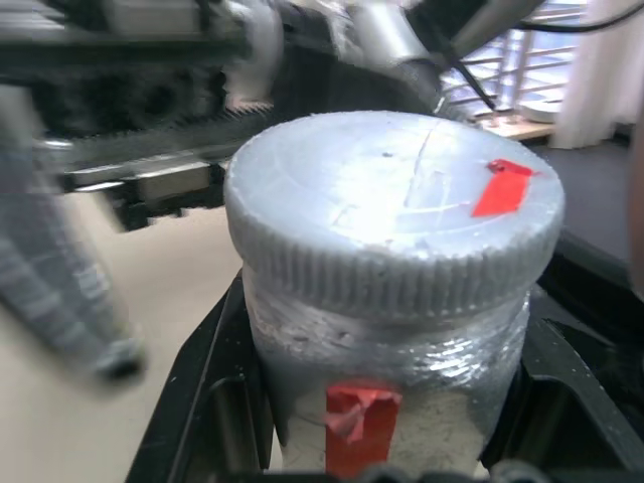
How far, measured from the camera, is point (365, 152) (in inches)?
2.43

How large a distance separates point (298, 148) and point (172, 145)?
5.3cm

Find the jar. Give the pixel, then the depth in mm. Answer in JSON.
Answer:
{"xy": [387, 352], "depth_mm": 53}

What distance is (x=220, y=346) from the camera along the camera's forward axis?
0.212ft

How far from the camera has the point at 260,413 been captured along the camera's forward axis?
65mm

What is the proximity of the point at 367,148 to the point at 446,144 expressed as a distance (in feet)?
0.04

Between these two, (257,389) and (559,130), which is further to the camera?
(559,130)

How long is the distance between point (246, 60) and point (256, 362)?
0.258 ft

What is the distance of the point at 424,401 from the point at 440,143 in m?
0.04

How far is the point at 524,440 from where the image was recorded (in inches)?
2.53

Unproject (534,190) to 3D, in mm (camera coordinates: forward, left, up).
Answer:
(57, -31, 8)

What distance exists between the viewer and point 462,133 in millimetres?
67

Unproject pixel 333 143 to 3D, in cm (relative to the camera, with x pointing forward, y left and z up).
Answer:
(6.3, -0.2, 1.6)

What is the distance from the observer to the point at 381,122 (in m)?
0.07

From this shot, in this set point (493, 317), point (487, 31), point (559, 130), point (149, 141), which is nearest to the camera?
point (493, 317)

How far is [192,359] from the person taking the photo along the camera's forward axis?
0.06 m

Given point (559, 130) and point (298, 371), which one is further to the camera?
point (559, 130)

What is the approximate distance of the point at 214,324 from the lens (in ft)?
0.23
